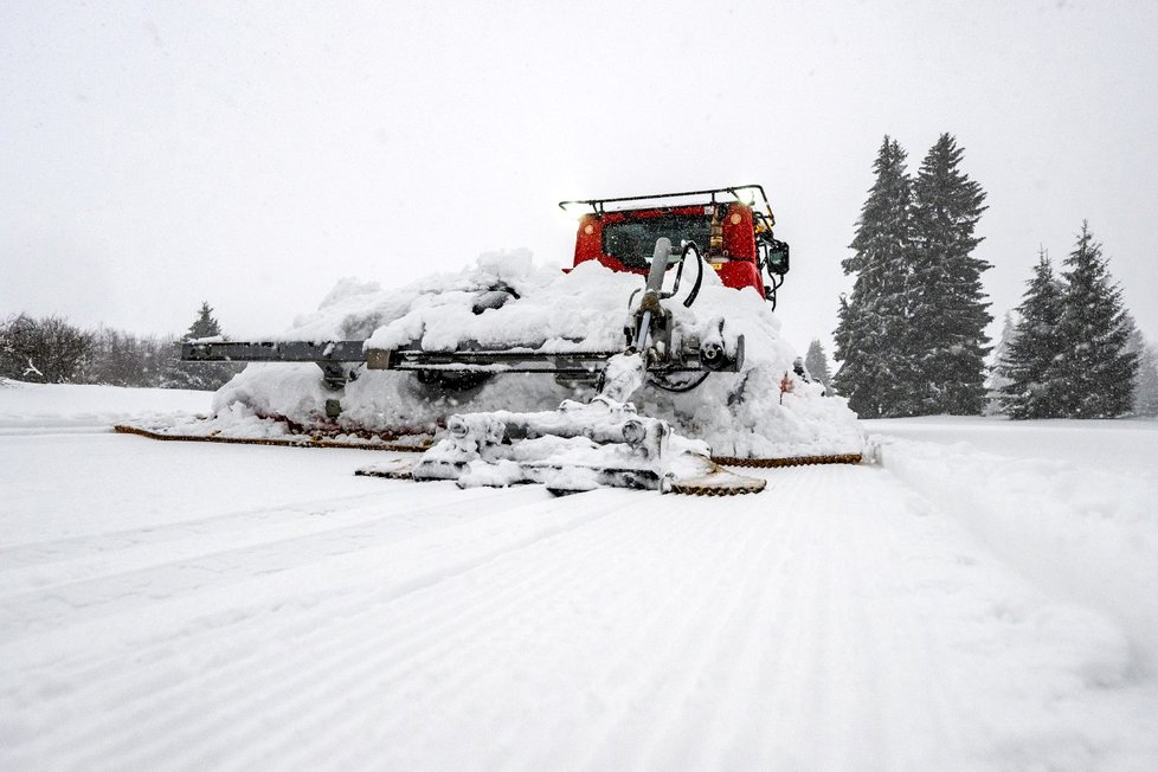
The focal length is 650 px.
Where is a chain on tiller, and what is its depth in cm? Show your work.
Location: (422, 448)
Endpoints: (120, 430), (860, 460)
Size in the image = √((860 − 120)² + (460 − 430)²) = 741 px
Real size ≈ 463.5 cm
Distance = focal length × real size ÷ size in the image = 650 × 463.5 ÷ 741 = 406.6 cm
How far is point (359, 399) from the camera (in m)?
4.44
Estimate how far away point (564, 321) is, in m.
4.11
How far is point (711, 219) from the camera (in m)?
5.37
